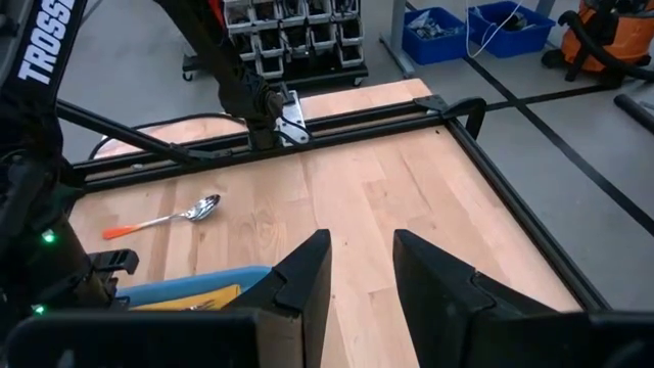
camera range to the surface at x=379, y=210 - 1.8 ft
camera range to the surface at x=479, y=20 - 8.2 ft
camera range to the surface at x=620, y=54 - 6.6 ft
